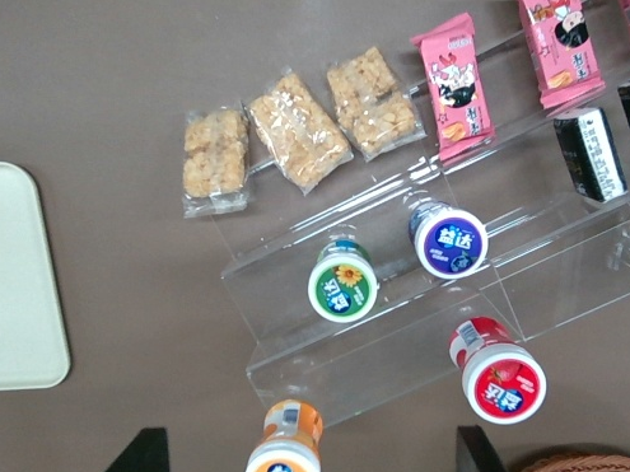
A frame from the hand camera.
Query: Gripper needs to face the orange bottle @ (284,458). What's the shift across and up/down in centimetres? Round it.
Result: 4 left, 11 down
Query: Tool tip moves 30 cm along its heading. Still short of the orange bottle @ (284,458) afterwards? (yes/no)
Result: no
